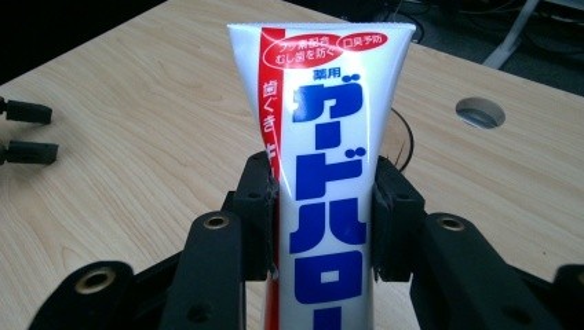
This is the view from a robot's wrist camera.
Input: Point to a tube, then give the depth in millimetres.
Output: (324, 171), 84 mm
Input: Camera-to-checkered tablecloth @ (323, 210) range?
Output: Not in the image.
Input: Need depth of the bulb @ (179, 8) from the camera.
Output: No bulb in this image.
